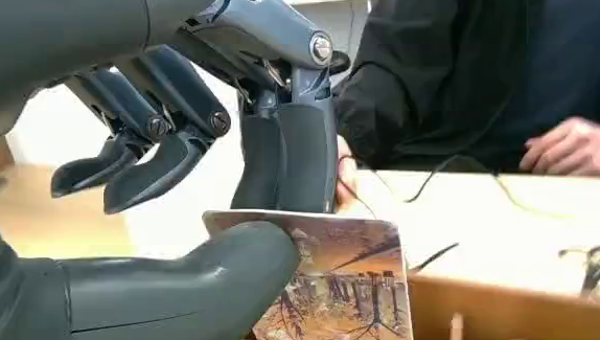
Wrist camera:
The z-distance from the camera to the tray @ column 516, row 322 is 14.8 cm.
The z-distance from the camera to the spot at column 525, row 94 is 61.9 cm.
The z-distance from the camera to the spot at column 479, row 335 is 15.5 cm.
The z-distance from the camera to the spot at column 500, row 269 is 34.6 cm.
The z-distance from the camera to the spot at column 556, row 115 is 62.5 cm.
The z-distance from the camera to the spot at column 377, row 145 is 63.1 cm.
